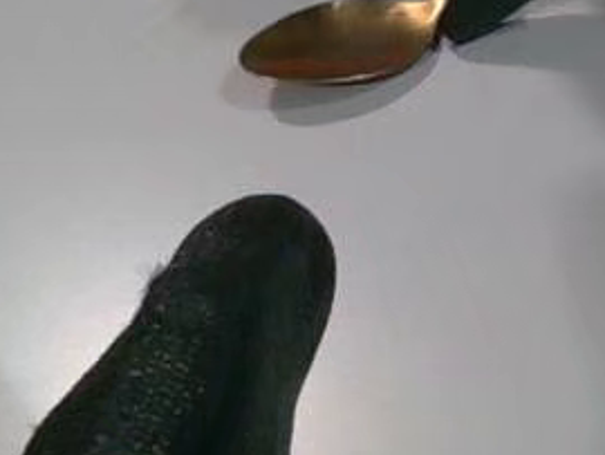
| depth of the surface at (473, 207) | 10.0 inches. |
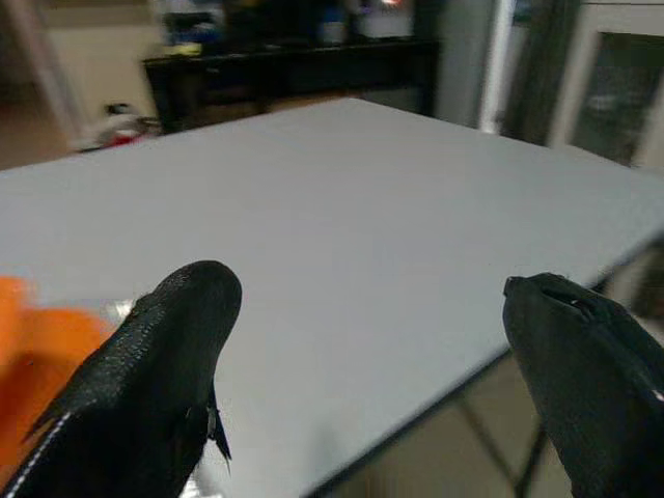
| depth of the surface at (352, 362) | 10.6 inches. |
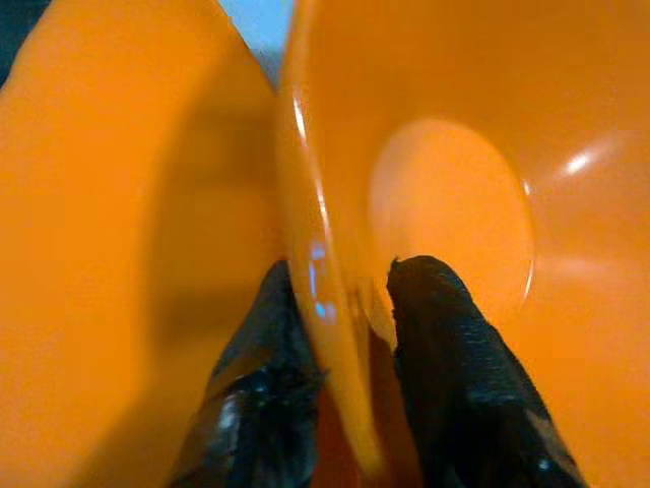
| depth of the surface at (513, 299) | 5.9 inches. |
